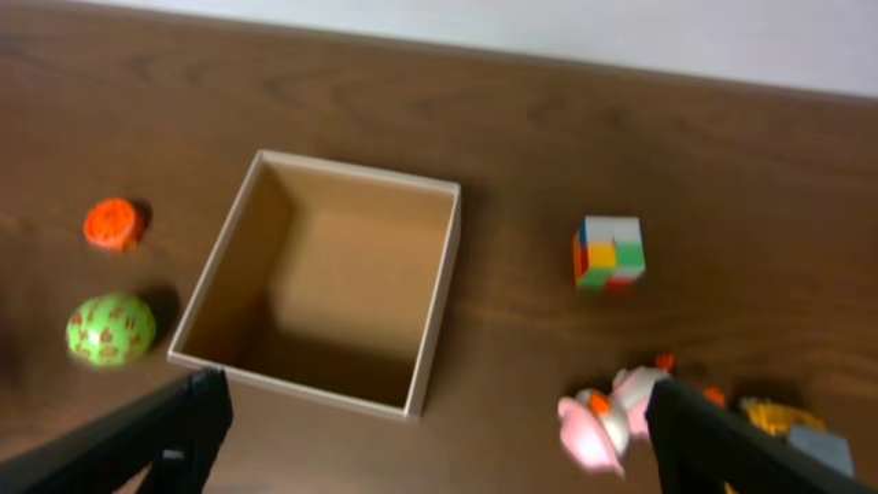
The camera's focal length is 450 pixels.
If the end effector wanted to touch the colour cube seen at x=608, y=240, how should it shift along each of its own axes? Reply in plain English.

In gripper coordinates, the offset from the fingertips to the colour cube seen at x=608, y=240 is 15.4 cm right, 9.1 cm down and 29.5 cm forward.

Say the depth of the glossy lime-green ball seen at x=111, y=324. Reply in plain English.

Its depth is about 37.8 cm.

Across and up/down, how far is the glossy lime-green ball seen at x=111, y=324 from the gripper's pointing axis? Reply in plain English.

It's 27.9 cm left and 14.8 cm down in the gripper's frame.

